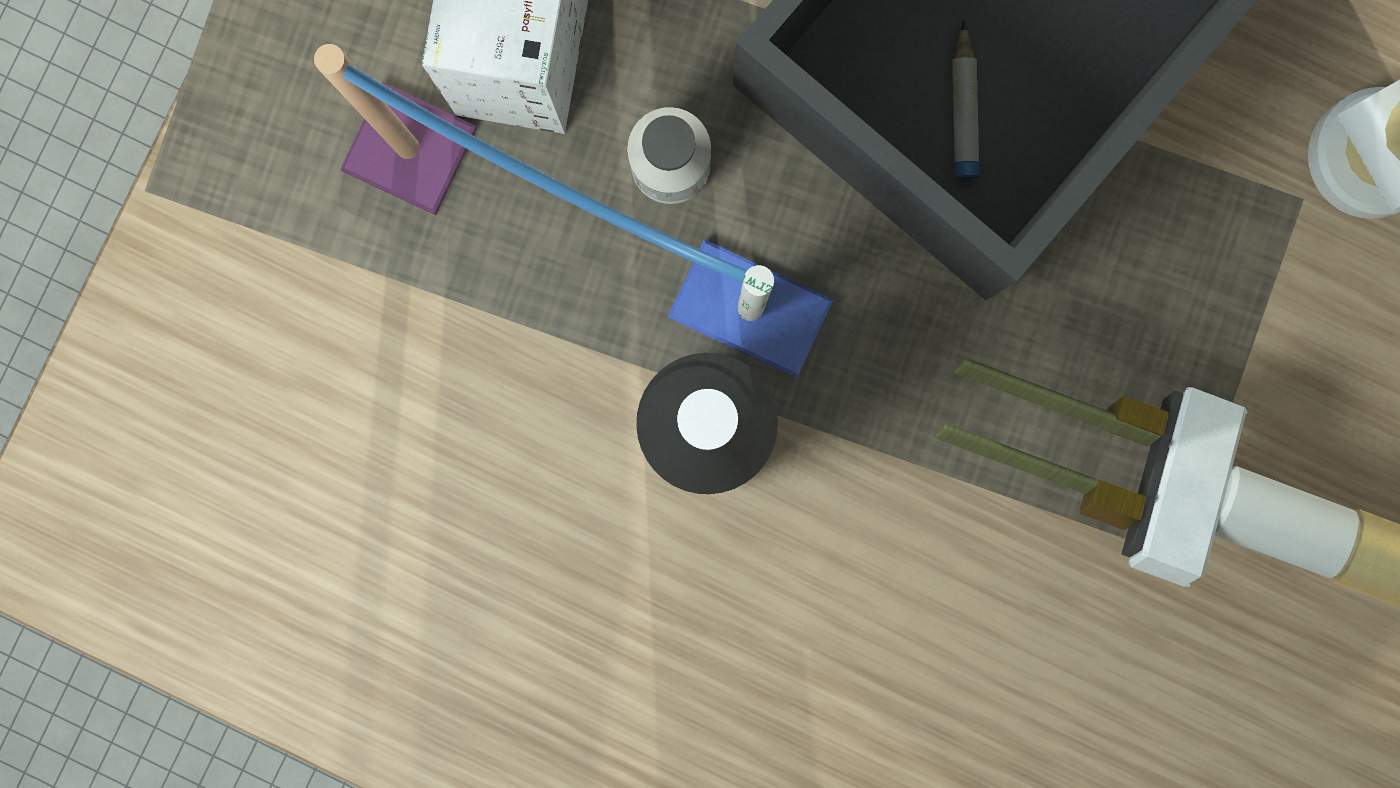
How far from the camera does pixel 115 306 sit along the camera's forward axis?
5.669ft

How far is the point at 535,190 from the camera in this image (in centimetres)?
173.0

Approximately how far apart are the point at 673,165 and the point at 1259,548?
0.397 meters

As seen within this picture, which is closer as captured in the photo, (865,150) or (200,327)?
(865,150)

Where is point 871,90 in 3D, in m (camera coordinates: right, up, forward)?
(0.103, 0.183, 1.728)

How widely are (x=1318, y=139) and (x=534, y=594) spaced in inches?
21.20

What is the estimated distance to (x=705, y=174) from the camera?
1.674 metres

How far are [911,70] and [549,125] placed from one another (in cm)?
22.1

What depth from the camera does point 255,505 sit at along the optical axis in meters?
1.724

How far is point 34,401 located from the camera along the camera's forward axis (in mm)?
1726

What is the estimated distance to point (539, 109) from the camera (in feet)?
5.338

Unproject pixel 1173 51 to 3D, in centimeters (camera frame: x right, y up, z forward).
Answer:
(27.9, 20.2, 169.3)

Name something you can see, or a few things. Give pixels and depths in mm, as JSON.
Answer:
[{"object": "marker", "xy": [965, 108], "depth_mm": 1713}]

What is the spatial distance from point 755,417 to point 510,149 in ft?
1.007

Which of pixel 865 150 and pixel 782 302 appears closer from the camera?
pixel 865 150

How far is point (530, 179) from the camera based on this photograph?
1.479 metres

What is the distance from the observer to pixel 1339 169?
1.695 m

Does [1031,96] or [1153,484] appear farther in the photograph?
[1031,96]
